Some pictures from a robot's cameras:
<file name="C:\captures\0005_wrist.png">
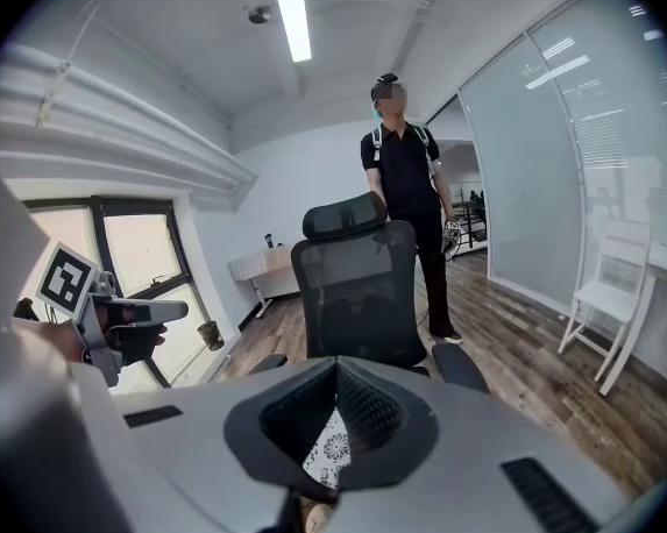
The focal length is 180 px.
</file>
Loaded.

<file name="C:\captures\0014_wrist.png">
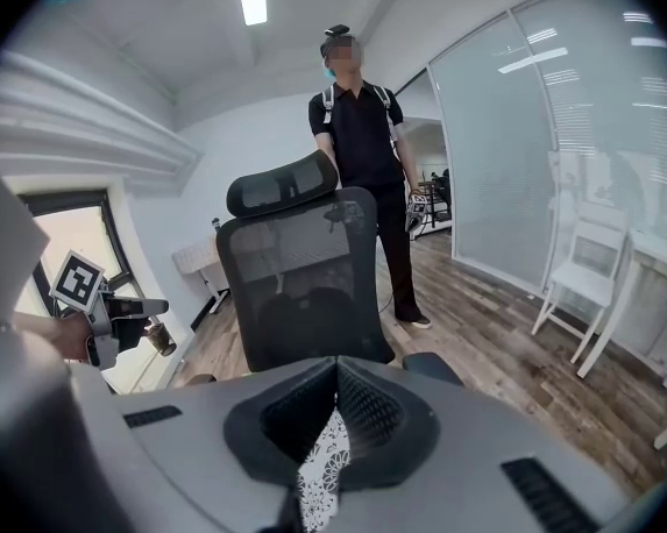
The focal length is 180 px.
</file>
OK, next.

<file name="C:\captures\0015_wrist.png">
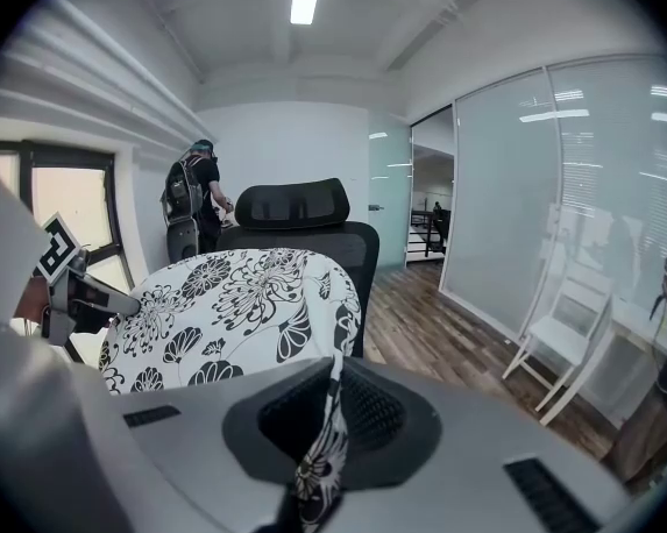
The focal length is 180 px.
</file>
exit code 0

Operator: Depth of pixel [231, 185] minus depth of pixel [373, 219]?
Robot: -0.48m.
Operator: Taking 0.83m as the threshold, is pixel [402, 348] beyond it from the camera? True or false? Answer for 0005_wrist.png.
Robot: false
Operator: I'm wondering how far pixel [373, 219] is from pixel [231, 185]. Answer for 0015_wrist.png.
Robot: Roughly 1.93m in a straight line.
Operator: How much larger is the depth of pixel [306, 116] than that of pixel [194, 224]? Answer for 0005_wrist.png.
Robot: Roughly 0.57m farther from the camera.
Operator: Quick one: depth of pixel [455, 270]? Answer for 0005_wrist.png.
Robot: Estimated at 2.20m.
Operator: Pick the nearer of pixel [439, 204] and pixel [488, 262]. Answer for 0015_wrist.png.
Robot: Pixel [488, 262], by the look of it.
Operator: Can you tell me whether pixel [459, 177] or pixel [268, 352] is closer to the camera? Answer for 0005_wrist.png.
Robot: Should be pixel [268, 352].
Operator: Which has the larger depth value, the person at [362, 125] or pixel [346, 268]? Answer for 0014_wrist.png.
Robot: I think the person at [362, 125].
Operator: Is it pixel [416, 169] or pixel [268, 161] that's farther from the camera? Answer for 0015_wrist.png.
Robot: pixel [416, 169]
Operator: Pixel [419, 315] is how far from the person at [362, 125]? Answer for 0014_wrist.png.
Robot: Around 1.23m, point to point.
